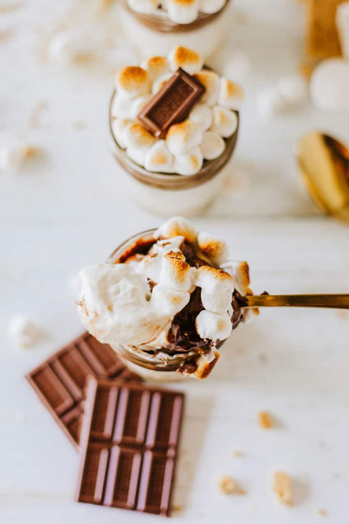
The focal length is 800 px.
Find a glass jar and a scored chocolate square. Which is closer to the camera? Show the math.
Glass jar: at (136, 352), depth: about 37.7 cm
Scored chocolate square: at (129, 445), depth: about 43.3 cm
Comparison: 37.7 < 43.3
Answer: glass jar
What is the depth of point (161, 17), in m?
0.425
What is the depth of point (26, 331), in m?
0.449
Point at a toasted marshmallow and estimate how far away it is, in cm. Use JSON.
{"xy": [176, 230], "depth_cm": 37.4}
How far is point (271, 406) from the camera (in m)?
0.448
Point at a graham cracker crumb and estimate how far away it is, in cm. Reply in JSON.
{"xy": [282, 487], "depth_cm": 43.7}
